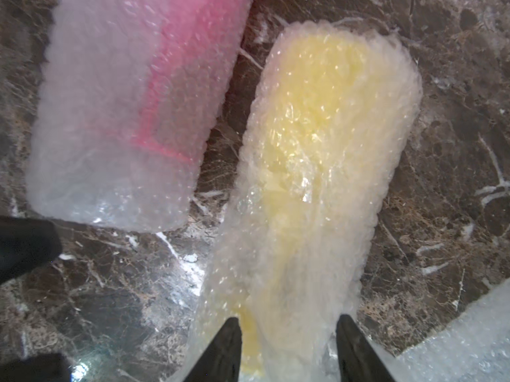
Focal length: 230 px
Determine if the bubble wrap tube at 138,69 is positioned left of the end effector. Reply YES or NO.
YES
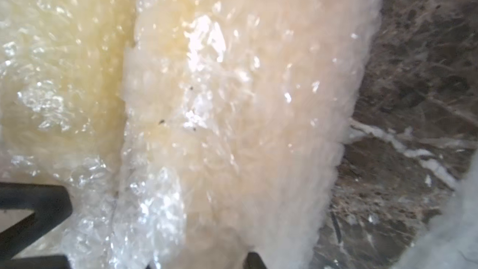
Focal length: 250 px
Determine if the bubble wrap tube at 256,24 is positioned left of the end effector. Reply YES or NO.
NO
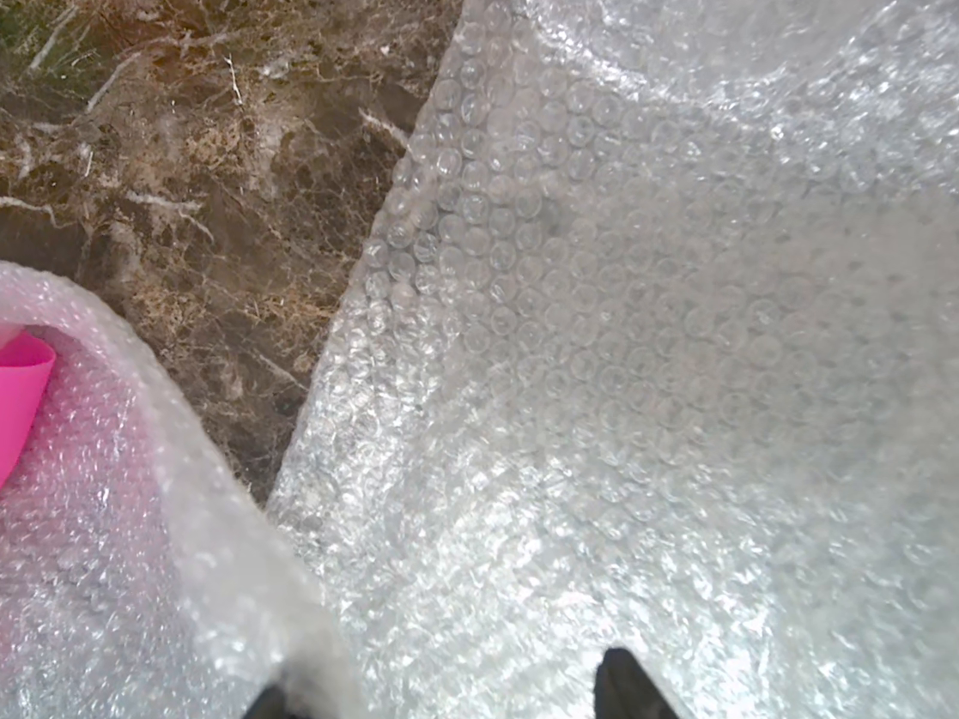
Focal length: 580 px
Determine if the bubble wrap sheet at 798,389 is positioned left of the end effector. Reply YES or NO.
NO
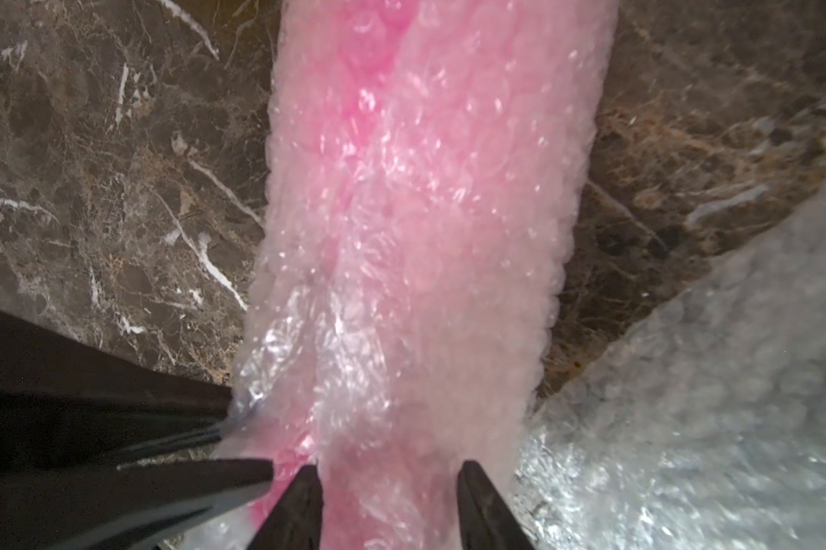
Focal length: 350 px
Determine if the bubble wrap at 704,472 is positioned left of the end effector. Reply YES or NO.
NO
